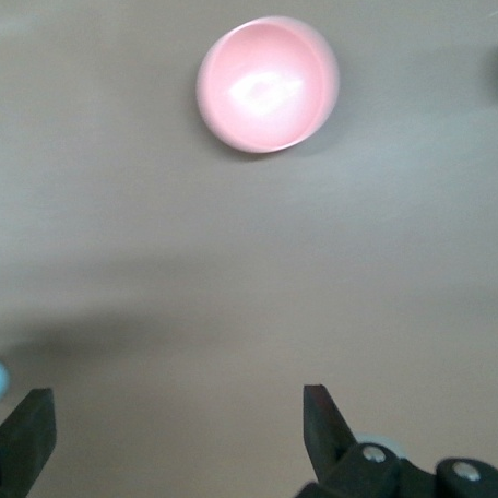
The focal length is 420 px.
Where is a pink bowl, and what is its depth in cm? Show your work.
Position in the image: (268, 82)
Edge pixels: (238, 26), (296, 143)
Apparent size = √((296 - 238)² + (143 - 26)²) = 131 px
Real size ≈ 13.6 cm
Depth = focal length × real size / apparent size = 420 × 13.6 / 131 = 43.6 cm
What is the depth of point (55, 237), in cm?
51.1
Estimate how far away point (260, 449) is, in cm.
51.7
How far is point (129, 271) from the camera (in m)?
0.508
